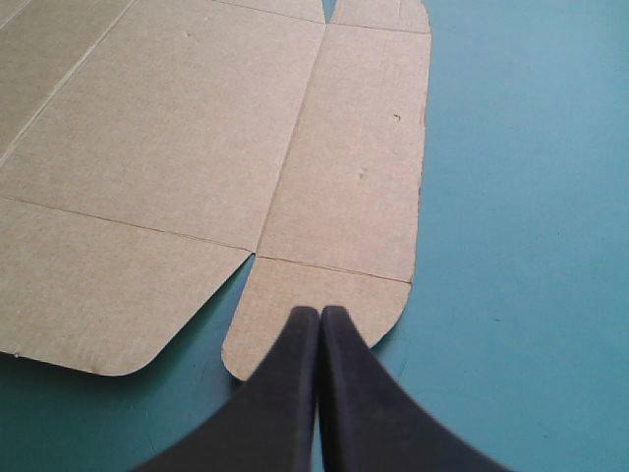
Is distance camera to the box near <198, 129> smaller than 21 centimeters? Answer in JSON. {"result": false}
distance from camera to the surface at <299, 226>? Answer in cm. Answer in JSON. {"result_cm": 31.4}
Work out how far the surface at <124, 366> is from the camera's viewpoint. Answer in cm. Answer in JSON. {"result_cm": 25.2}
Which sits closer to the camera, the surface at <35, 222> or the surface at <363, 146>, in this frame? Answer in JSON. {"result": "surface at <35, 222>"}
